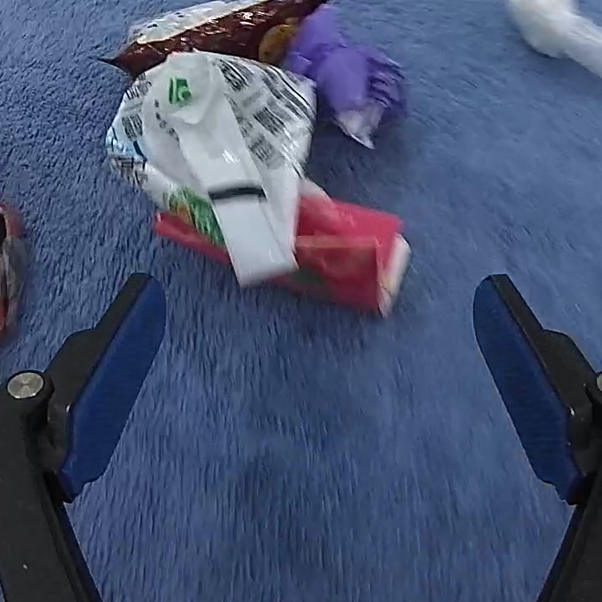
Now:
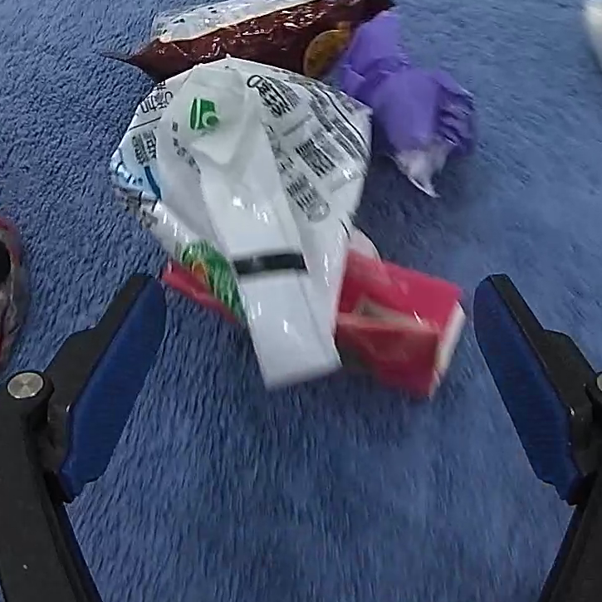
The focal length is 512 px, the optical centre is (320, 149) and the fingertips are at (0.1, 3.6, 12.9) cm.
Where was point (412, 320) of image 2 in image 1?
[357, 240]
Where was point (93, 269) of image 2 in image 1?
[92, 241]
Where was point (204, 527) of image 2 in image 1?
[201, 446]
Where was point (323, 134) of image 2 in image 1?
[275, 102]
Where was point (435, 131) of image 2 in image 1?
[368, 95]
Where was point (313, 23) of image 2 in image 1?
[265, 20]
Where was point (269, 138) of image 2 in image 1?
[232, 107]
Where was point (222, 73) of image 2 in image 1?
[192, 57]
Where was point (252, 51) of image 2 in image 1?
[216, 46]
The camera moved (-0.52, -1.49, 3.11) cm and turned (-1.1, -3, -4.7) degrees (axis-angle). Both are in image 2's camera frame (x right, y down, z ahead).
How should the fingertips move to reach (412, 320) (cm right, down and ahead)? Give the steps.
Match in image 1: (357, 240)
Lens distortion: small
With the camera's turn undone = (357, 240) rotated by (1.1, 3, 4.7) degrees = (377, 234)
Disparity in y = 234 - 320 = -86 px
Pixels from centre = 234 - 149 = 85 px
Depth = (focal length * move down - pixels from centre * move ahead) / disparity = (512 * (-1.49) - 85 * 3.11) / (-86) = (-762.88 - 264.35) / (-86) = -1027.23 / (-86) = 11.9 cm
Right of the camera ~ 2.3 cm
Down from the camera ~ 4.2 cm
Offset = (right, down, depth) - fingertips = (2.3, 4.2, 11.9) - (0.1, 3.6, 12.9) = (2.2, 0.6, -1.0) cm
If I closed now, would that point be between the fingertips? maybe
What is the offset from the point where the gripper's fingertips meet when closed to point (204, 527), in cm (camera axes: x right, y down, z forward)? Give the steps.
Match in image 1: (201, 446)
Lens distortion: too large to triangulate
Estimated depth ~ 10.5 cm
Right of the camera ~ -3.0 cm
Down from the camera ~ 9.9 cm
Offset = (right, down, depth) - fingertips = (-3.0, 9.9, 10.5) - (0.1, 3.6, 12.9) = (-3.1, 6.3, -2.4) cm
If I closed now, would that point be between the fingertips? no
